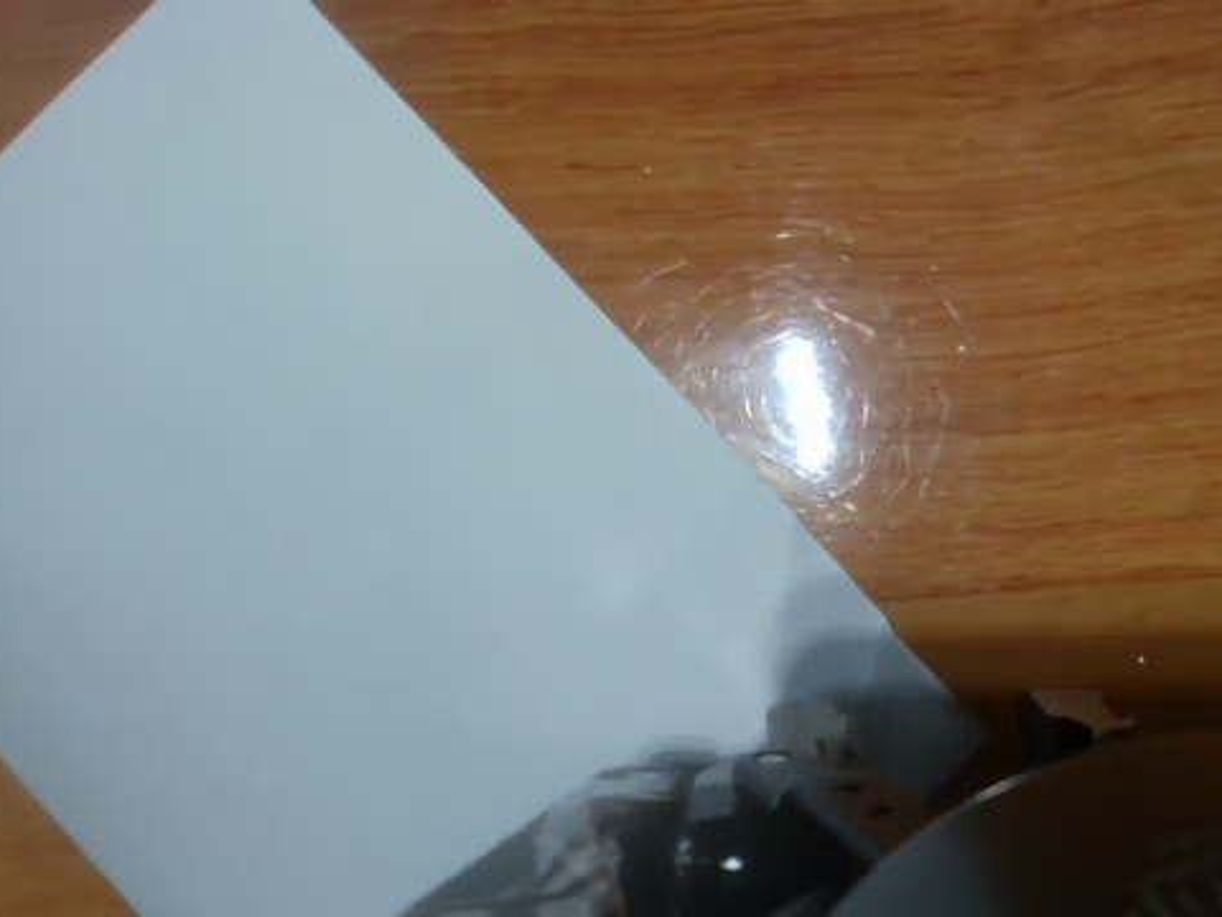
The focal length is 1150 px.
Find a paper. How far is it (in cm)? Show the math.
Position in the image: (355, 564)
Edge pixels: (36, 792), (572, 285)
Apparent size = √((572 - 36)² + (792 - 285)²) = 738 px
Real size ≈ 14.9 cm
Depth = focal length · real size / apparent size = 1150 · 14.9 / 738 = 23.2 cm
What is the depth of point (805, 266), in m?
0.230
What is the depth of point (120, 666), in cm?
23.4
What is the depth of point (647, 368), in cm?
23.1
